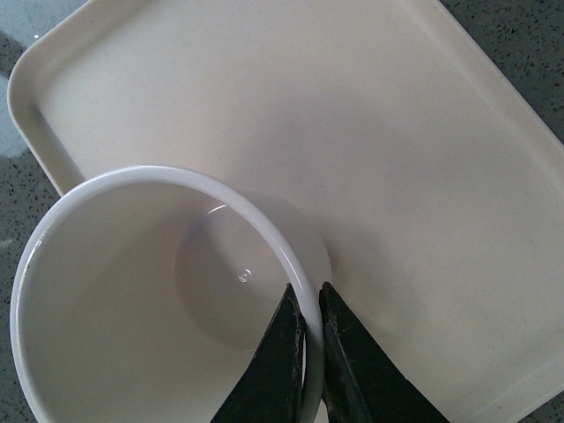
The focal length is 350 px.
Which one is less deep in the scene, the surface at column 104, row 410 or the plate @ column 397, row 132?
The surface at column 104, row 410.
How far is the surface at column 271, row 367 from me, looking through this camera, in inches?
Approximately 2.7 in.
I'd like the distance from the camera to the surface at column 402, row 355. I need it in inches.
Approximately 7.0 in.
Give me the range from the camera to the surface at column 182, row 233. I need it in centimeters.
Approximately 17.7 cm.
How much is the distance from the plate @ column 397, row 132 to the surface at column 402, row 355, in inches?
Approximately 4.5 in.
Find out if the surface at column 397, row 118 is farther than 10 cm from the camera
Yes.
